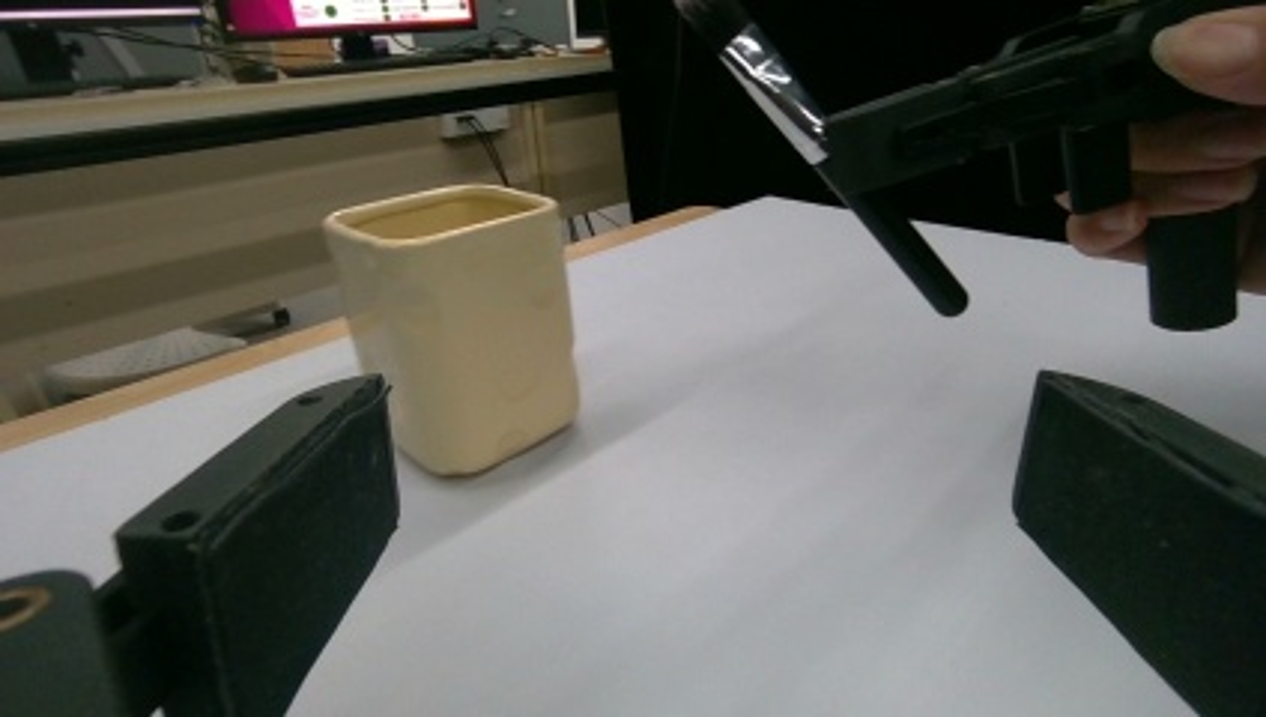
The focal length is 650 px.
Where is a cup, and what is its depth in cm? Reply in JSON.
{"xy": [446, 252], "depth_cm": 23.7}
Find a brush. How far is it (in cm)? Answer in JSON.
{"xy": [933, 279], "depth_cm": 21.4}
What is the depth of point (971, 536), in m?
0.236
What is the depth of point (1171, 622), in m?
0.068
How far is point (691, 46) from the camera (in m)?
1.449
